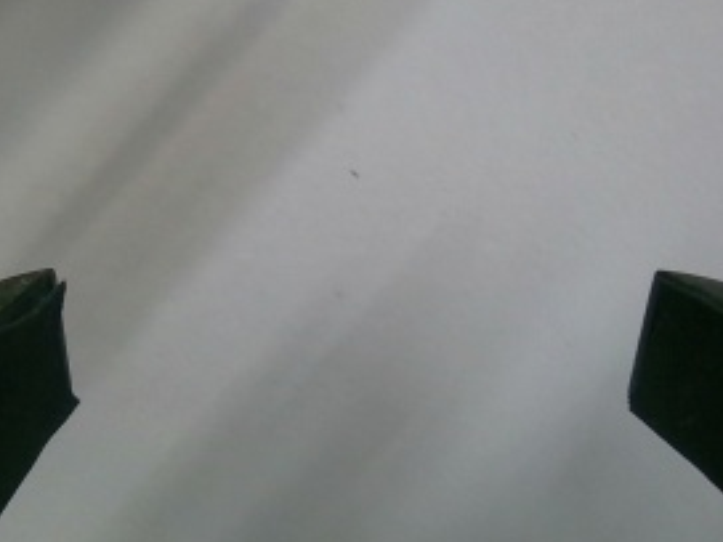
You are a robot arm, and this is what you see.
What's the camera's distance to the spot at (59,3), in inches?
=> 6.9 in from the camera.
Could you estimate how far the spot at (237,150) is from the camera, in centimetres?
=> Roughly 16.3 cm.
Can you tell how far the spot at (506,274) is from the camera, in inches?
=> About 6.0 in.
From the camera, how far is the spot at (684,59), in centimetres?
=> The camera is 16.5 cm from the spot at (684,59).
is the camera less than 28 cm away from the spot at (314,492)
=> Yes
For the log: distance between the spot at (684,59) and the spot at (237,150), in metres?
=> Straight line: 0.122 m.
